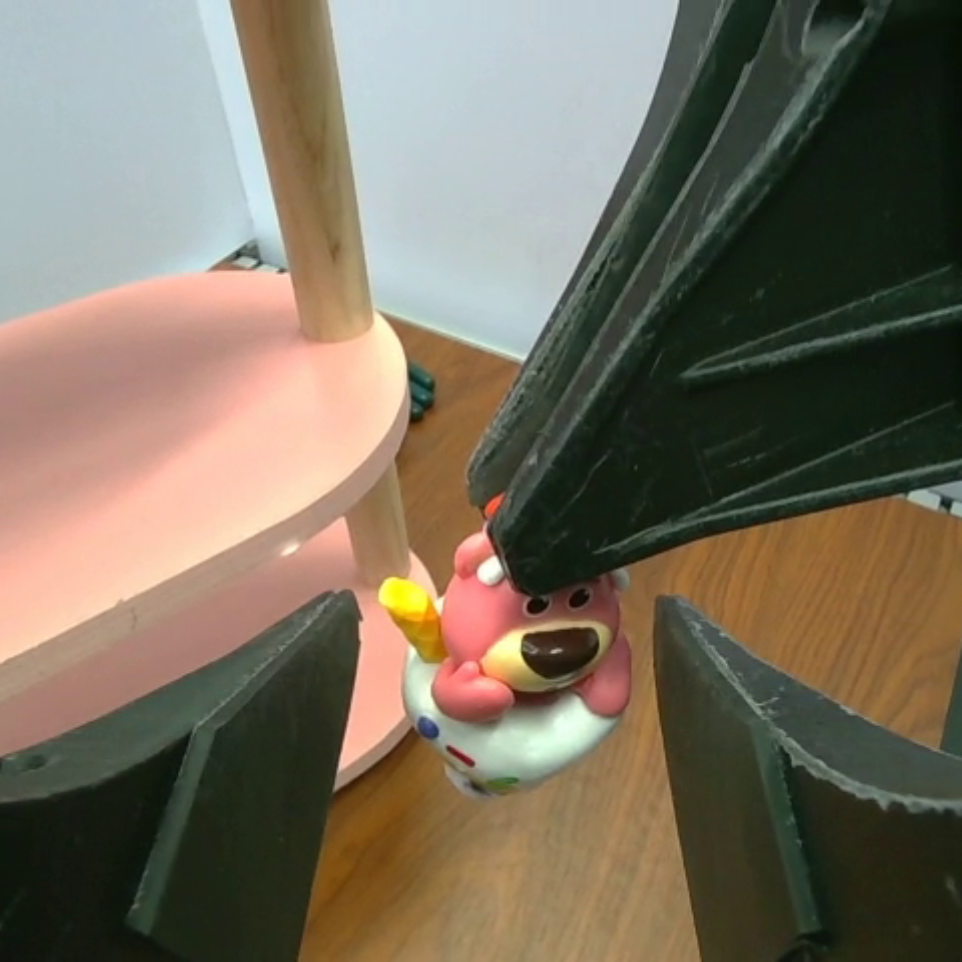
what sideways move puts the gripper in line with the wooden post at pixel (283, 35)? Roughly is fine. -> 7 cm left
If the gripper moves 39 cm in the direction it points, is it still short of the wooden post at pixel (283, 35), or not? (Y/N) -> N
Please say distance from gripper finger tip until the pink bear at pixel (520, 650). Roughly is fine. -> 3 cm
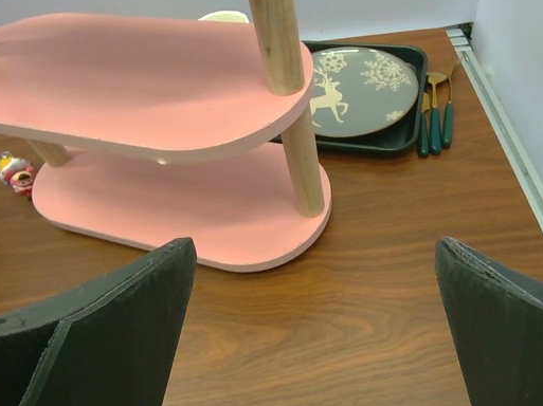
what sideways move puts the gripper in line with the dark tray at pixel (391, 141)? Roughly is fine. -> 10 cm right
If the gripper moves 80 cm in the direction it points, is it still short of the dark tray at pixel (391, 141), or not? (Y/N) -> N
